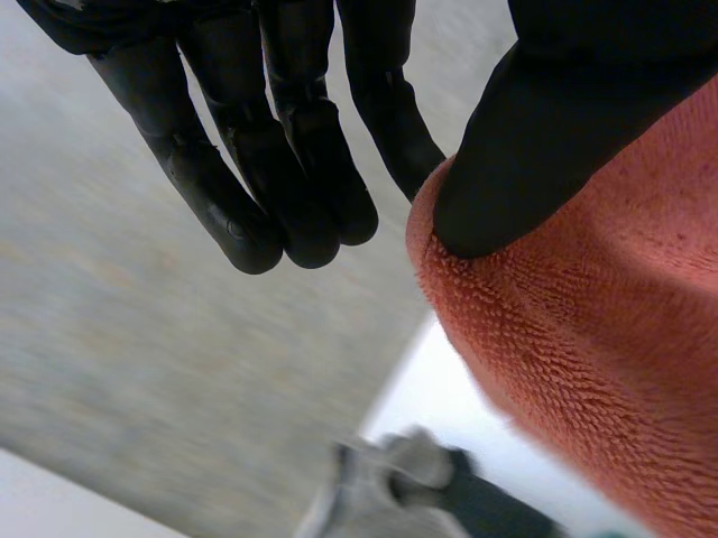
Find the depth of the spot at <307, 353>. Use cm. 70.2 centimeters
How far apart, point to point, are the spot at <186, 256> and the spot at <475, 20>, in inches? 25.4 inches
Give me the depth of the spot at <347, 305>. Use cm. 72.0 centimeters
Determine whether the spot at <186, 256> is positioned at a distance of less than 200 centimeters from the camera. yes
